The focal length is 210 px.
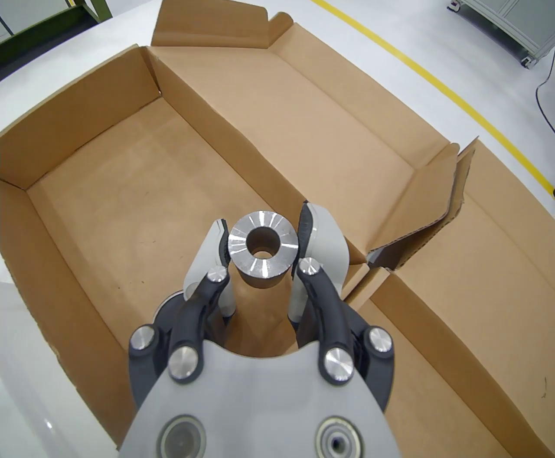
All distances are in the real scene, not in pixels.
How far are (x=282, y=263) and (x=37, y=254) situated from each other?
23.3 cm

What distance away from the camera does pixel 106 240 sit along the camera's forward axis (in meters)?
0.218

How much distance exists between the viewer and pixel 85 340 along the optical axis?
6.38 inches

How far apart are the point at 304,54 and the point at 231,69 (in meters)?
0.149

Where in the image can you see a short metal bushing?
(277, 236)

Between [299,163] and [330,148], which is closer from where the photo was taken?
[299,163]

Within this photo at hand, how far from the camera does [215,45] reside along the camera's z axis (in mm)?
267

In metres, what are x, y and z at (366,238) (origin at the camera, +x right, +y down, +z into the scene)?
(0.080, 0.016, 0.165)

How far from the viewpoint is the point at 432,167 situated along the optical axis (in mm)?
248

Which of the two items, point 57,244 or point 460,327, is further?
point 57,244

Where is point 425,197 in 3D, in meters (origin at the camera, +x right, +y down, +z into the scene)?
(0.142, -0.019, 0.179)

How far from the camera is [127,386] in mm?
162

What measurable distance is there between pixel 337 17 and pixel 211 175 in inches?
73.69

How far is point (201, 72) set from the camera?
0.221 meters

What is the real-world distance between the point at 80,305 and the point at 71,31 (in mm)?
877

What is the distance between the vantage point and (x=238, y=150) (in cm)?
20.7

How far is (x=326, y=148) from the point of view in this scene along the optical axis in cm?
22.1

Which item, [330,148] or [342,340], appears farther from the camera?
[330,148]
